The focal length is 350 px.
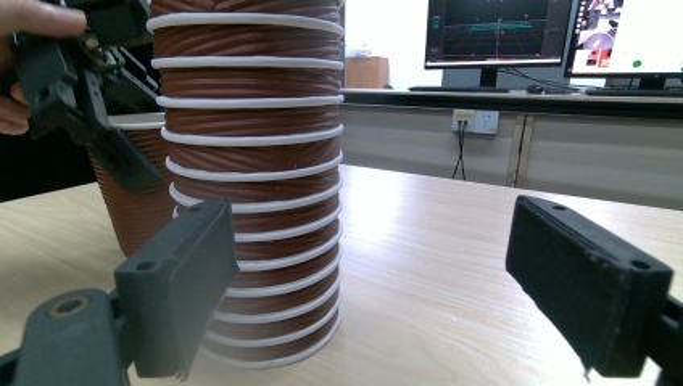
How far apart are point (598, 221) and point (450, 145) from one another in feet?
3.71

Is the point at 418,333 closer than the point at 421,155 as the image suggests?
Yes

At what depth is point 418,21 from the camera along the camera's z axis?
406.2 centimetres

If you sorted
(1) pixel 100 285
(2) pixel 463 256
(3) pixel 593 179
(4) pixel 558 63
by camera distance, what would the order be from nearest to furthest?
(1) pixel 100 285
(2) pixel 463 256
(3) pixel 593 179
(4) pixel 558 63

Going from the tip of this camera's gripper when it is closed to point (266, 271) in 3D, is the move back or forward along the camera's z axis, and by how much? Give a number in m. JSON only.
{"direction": "forward", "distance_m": 0.045}

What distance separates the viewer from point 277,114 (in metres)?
0.14

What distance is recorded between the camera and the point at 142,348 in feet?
0.21

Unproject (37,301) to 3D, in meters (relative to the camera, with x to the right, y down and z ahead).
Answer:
(-0.194, 0.069, 0.223)

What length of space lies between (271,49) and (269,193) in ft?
0.19

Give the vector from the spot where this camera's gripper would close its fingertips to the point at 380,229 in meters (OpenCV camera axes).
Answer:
(0.031, 0.026, 0.227)

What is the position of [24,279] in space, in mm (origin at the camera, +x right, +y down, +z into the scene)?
(-226, 61, 249)

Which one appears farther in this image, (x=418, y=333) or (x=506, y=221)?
(x=506, y=221)

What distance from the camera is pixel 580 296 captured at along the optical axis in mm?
73

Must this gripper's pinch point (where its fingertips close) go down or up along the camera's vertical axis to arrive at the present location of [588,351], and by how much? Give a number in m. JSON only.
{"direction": "down", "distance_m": 0.024}

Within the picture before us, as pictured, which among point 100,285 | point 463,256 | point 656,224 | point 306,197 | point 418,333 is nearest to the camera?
point 306,197

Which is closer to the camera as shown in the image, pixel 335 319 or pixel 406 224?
pixel 335 319

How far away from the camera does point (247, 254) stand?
0.503 feet

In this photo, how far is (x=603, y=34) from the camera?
1.32 m

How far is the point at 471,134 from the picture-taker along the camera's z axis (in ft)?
4.56

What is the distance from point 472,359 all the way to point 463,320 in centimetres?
3.1

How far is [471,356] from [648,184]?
1325 millimetres

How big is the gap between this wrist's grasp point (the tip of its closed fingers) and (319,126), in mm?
58

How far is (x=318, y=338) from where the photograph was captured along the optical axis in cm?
18.2

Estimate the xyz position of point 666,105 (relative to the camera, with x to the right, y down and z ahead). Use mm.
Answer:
(950, -258, 1013)

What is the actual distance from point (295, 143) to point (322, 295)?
0.08 metres

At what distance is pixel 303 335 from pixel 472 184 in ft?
1.25

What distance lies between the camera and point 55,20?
20.4cm
